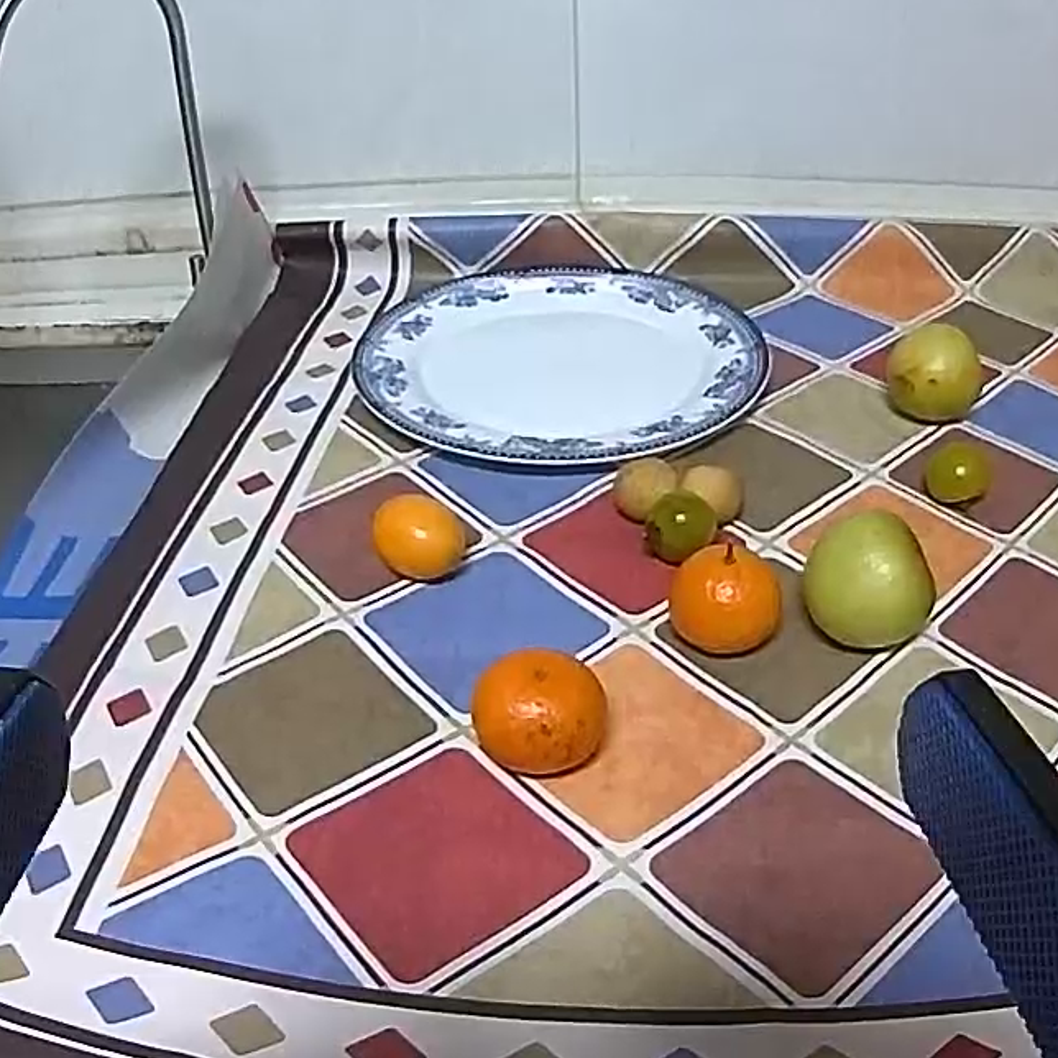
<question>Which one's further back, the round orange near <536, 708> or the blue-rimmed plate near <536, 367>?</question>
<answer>blue-rimmed plate</answer>
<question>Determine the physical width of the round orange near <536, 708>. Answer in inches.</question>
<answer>1.6</answer>
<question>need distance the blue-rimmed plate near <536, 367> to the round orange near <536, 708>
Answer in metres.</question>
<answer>0.273</answer>
